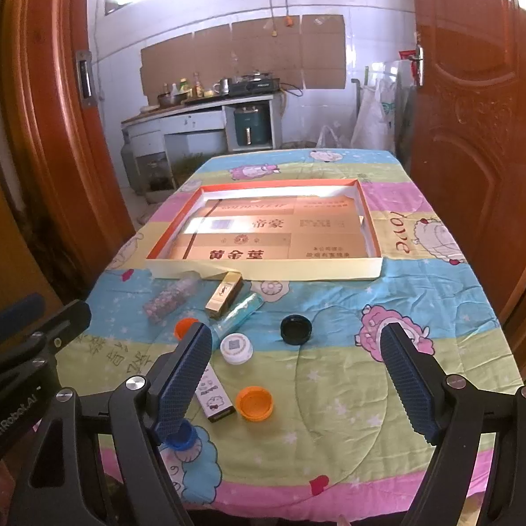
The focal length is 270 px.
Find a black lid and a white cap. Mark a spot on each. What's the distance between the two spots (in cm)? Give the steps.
Black lid: pixel (297, 326), depth: about 25.7 cm
White cap: pixel (235, 347), depth: about 23.9 cm
Gap in the image plane: about 5.9 cm
Depth gap = 25.7 - 23.9 = 1.8 cm
Total distance = sqrt(gap in the image plane^2 + depth gap^2) = sqrt(5.9^2 + 1.8^2) = 6.2 cm
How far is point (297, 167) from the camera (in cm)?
63.1
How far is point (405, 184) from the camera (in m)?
0.536
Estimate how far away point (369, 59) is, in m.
1.728
